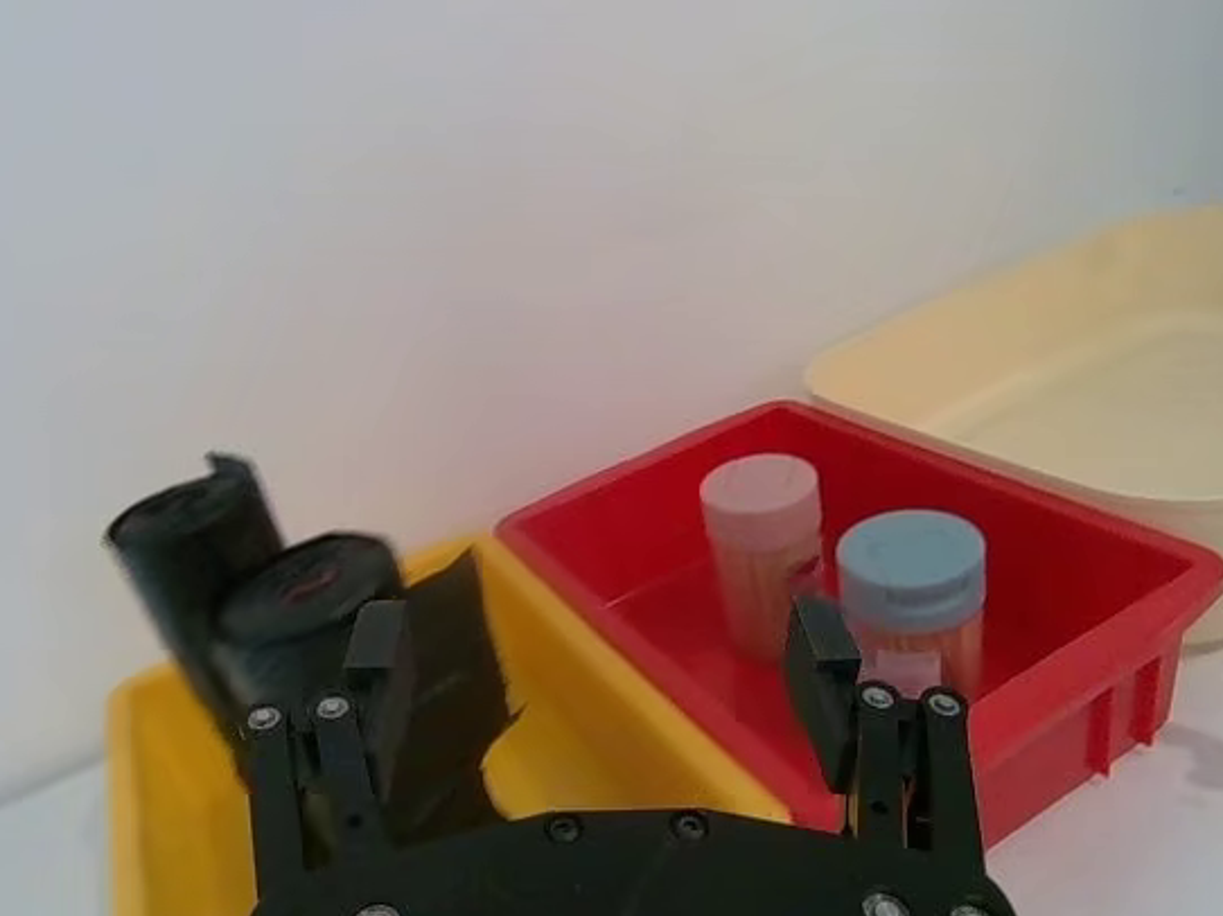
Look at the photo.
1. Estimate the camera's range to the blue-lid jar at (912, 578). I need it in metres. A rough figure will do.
0.30 metres
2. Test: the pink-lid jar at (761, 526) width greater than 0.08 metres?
No
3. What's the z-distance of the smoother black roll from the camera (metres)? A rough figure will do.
0.21 metres
